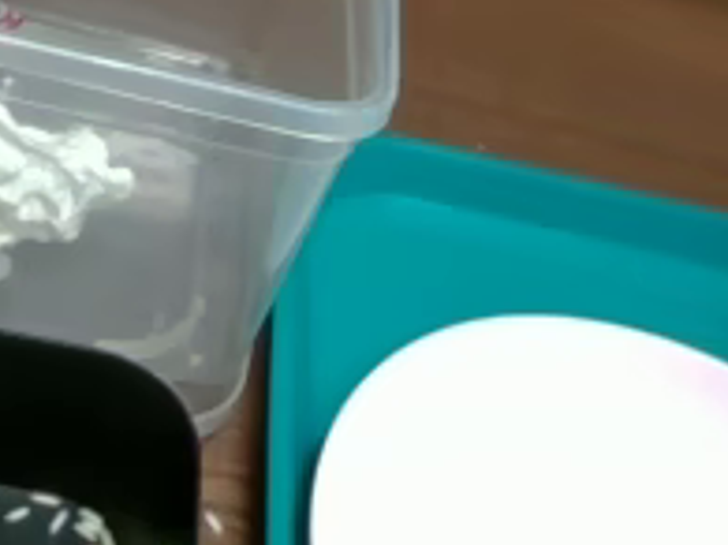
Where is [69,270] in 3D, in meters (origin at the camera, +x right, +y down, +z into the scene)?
(-0.069, 0.000, 0.279)

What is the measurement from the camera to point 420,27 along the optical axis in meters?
0.522

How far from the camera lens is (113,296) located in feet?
0.941

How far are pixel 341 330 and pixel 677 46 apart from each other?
11.94 inches

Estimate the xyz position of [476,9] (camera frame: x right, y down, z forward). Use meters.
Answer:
(0.049, -0.119, 0.550)

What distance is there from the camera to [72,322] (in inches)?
11.49

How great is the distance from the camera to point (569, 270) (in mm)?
419

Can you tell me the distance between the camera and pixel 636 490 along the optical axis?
1.120ft

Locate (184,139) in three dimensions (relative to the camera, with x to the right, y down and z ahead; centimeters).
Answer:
(-3.8, -2.8, 24.9)

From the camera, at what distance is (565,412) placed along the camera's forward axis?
347 mm

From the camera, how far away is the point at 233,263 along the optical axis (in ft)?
0.921

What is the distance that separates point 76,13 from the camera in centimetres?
41.7

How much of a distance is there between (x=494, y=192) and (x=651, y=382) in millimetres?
94

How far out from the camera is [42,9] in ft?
1.362
